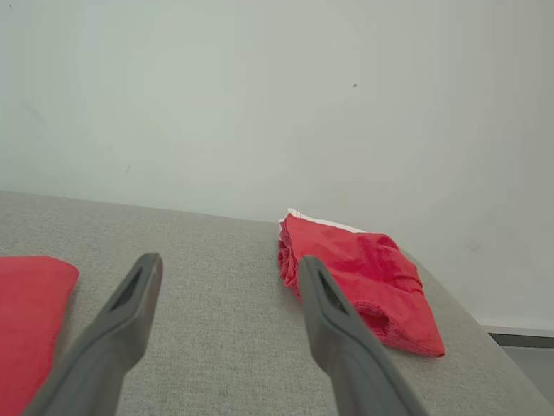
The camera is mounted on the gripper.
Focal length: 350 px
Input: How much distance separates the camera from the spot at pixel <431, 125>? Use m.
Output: 0.669m.
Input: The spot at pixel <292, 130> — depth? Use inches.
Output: 24.9in.
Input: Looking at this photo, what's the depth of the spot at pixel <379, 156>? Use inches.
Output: 26.7in.
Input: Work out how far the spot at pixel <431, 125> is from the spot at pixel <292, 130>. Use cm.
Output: 25.4cm.
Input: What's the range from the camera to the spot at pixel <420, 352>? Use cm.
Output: 30.5cm.
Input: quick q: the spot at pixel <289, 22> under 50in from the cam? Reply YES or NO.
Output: YES.
